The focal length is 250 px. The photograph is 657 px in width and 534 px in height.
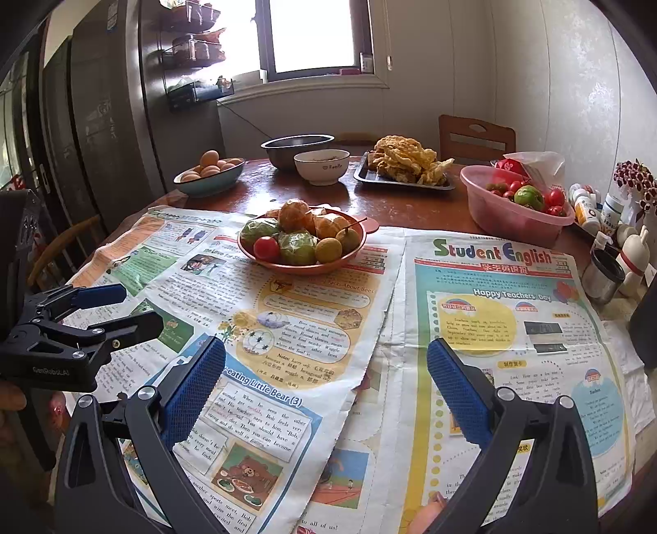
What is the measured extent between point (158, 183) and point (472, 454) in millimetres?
1100

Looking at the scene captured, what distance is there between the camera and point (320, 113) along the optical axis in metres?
1.12

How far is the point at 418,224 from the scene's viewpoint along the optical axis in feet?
1.14

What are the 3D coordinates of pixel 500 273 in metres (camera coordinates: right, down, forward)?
(0.209, 0.002, 0.249)

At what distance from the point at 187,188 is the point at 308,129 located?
0.92 meters

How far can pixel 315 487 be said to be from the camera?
4.40 inches

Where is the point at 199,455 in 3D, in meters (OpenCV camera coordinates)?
(-0.087, 0.127, 0.123)

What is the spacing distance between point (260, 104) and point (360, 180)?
40.96 inches

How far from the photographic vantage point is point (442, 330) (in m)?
0.20

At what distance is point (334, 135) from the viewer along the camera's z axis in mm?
1190

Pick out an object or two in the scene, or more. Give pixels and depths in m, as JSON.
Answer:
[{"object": "red tomato", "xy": [266, 248], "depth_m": 0.252}, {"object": "orange-brown plate", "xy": [360, 242], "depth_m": 0.263}, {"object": "chair", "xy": [476, 139], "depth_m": 0.935}, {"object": "pink basin", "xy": [509, 213], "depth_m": 0.259}]

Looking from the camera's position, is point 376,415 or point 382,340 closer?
point 376,415

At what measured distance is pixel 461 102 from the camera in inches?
37.99

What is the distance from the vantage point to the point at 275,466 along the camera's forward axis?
0.402ft

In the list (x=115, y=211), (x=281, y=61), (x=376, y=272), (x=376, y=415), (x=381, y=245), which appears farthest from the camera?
(x=281, y=61)

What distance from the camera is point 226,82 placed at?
86.6 cm

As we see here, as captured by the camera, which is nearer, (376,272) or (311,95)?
(376,272)

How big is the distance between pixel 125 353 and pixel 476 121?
1389 millimetres
